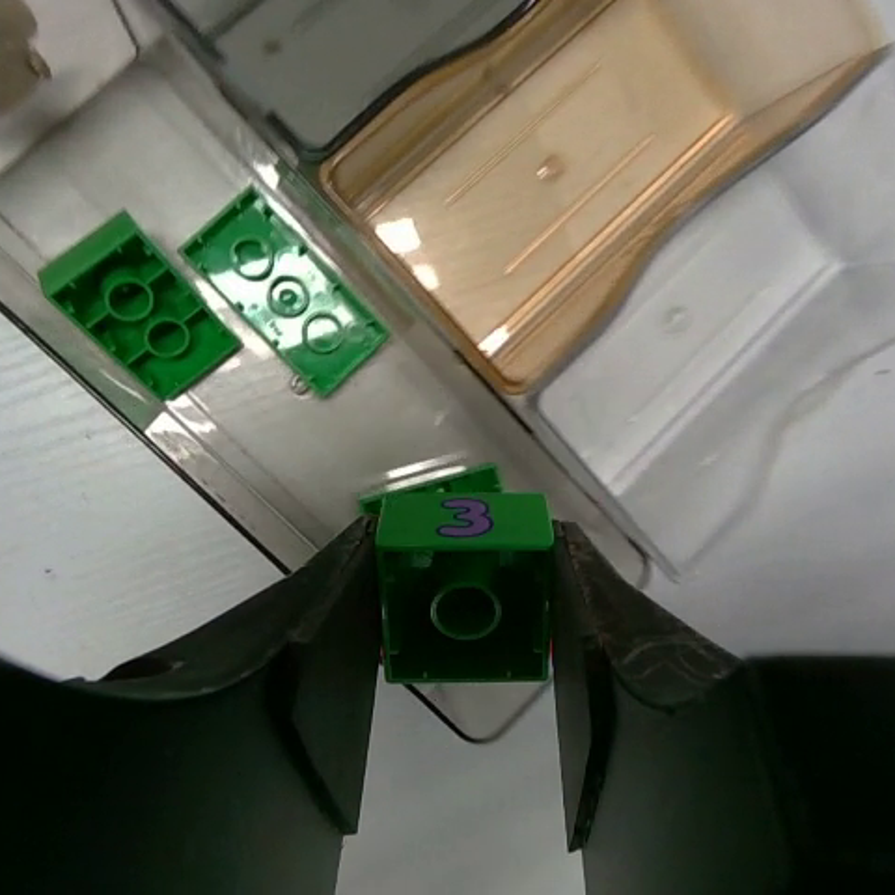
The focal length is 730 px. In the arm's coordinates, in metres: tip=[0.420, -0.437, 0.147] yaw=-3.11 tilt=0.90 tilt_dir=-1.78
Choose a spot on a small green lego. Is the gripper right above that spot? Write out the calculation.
Small green lego: at (465, 560)
Where the gripper would land: (468, 536)
Offset right in the picture ≈ -0.005 m
Offset up in the picture ≈ -0.002 m
Picture right, in the arm's axes = (cos(yaw), sin(yaw)) = (cos(-3.11), sin(-3.11)) = (-1.000, -0.032)
Picture up, in the arm's axes = (-sin(yaw), cos(yaw)) = (0.032, -1.000)
Move = offset right × picture right + offset up × picture up = -0.005 × (-1.000, -0.032) + (-0.002) × (0.032, -1.000) = (0.005, 0.002) m
Target = tip + move = (0.420, -0.437) + (0.005, 0.002) = (0.425, -0.435) m
Length of the move = √(0.005² + 0.002²) = 0.005 m
Lined up (within 0.02 m)? 0.005 < 0.02, so yes
